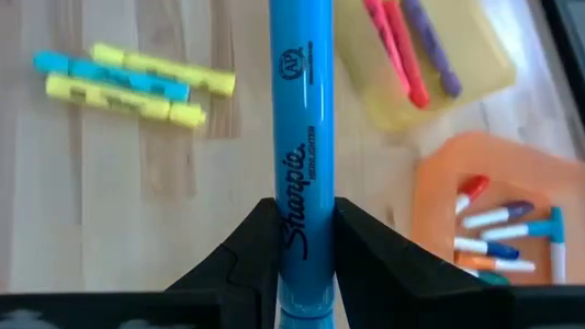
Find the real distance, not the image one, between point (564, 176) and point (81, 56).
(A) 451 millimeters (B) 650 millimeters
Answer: (A) 451 millimeters
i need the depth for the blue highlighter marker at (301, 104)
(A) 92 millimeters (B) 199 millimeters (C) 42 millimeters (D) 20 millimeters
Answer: (A) 92 millimeters
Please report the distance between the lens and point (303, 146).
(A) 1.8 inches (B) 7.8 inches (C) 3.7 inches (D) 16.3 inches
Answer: (C) 3.7 inches
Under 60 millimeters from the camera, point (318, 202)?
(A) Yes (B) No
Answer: (B) No
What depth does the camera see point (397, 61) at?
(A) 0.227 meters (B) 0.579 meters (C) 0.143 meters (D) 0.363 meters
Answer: (D) 0.363 meters
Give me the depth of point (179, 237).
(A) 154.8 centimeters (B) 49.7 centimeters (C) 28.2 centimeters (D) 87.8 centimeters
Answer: (C) 28.2 centimeters
